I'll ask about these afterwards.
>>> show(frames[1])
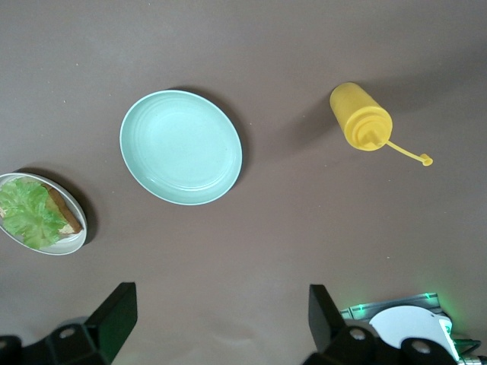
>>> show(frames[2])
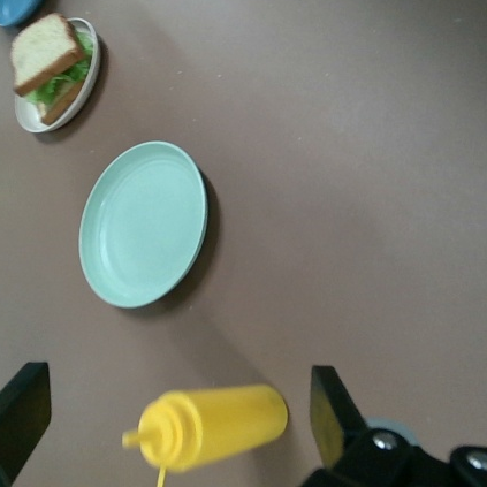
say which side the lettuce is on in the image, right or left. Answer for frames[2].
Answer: left
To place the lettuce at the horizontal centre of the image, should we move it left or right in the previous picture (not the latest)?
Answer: right
